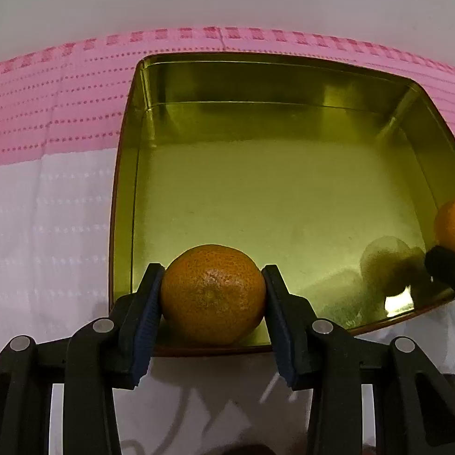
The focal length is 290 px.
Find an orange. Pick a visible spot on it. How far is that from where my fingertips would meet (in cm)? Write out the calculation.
Where the fingertips would meet: at (211, 271), depth ≈ 13.1 cm
Orange: at (214, 290), depth ≈ 9.4 cm
Ahead = object depth - fingertip depth = 9.4 - 13.1 = -3.7 cm
Right of the fingertips ≈ 0.1 cm
Down from the fingertips ≈ -0.3 cm
Straight-line distance = √(ahead² + right² + down²) = √((-3.7)² + 0.1² + (-0.3)²) = 3.7 cm
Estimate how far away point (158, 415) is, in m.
0.112
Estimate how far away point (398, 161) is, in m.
0.199
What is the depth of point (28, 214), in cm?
16.0
